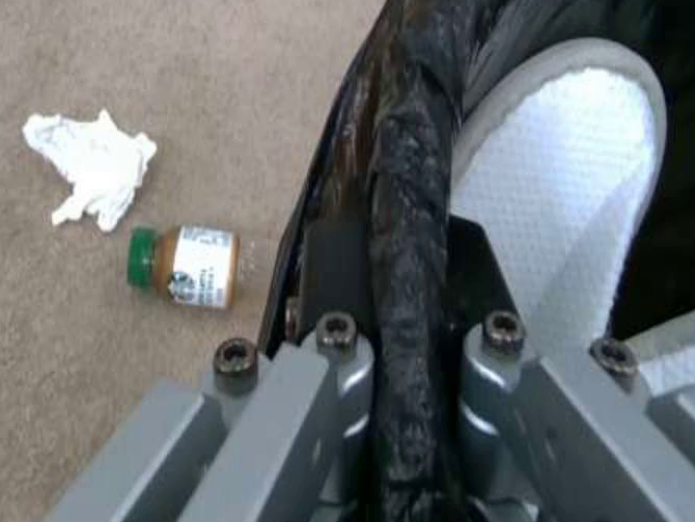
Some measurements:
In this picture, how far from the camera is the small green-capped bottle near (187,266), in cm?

Around 43.2 centimeters.

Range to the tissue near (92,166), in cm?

Maybe 47.7 centimeters.

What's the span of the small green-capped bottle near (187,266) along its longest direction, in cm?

Estimated 9.1 centimeters.

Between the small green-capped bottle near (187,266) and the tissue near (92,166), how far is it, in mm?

I'd say 130 millimeters.

